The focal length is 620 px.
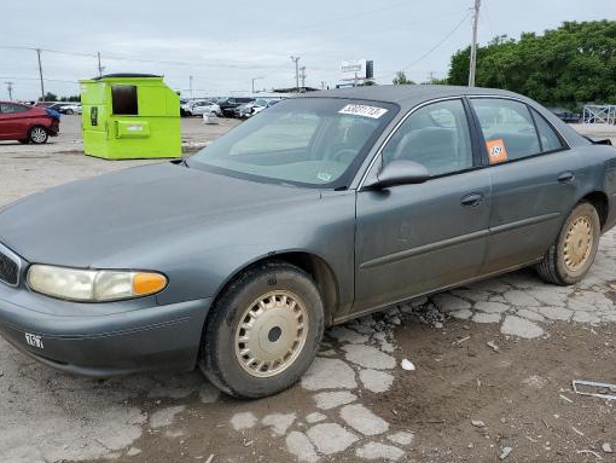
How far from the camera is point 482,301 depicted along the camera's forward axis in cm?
432

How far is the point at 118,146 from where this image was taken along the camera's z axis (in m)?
13.2

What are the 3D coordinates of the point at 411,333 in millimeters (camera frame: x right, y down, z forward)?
(640, 629, 3798)

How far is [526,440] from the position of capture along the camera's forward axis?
2644mm

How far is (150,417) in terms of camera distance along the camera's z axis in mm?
2842

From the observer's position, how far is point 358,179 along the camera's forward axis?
3.20 m

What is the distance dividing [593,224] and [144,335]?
141 inches

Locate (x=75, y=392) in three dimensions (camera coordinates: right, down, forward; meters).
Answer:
(-1.14, 0.79, 3.05)

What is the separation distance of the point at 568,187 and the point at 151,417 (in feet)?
10.2

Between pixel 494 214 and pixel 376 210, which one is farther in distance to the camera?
pixel 494 214

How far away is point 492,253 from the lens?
3.85 meters

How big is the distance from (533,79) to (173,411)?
60.7 m

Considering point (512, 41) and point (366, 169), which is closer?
point (366, 169)

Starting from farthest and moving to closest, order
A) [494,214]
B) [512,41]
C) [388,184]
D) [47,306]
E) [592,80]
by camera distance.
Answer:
[512,41] → [592,80] → [494,214] → [388,184] → [47,306]

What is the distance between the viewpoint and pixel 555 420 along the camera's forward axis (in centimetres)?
281

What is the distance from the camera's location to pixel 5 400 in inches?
117

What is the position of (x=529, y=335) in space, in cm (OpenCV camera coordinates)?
(137, 64, 378)

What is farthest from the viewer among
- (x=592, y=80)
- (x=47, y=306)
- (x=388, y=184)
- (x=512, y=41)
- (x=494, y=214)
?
(x=512, y=41)

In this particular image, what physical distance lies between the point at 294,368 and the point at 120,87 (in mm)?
11345

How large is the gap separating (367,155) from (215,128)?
87.6 ft

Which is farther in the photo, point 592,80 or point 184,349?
point 592,80

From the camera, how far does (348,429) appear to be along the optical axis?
273 cm

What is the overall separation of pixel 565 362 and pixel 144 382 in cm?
229
